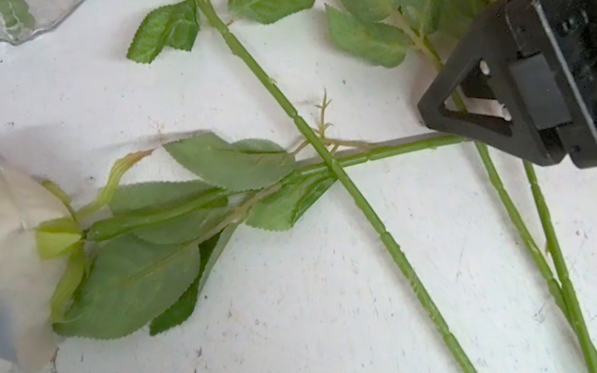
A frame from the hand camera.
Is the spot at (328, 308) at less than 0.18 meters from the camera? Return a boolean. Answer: False
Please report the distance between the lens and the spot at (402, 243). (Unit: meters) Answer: 0.244 meters.
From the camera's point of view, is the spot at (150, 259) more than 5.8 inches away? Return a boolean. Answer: True
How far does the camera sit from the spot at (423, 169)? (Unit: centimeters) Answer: 25.8 centimeters.
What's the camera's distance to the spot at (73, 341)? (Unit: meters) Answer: 0.215 meters.
